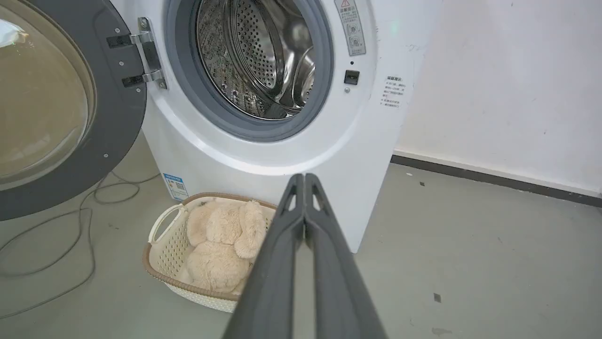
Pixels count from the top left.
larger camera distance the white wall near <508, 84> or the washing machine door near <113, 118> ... the white wall
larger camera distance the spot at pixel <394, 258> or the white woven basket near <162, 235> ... the spot at pixel <394, 258>
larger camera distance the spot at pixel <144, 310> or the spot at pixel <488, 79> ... the spot at pixel <488, 79>
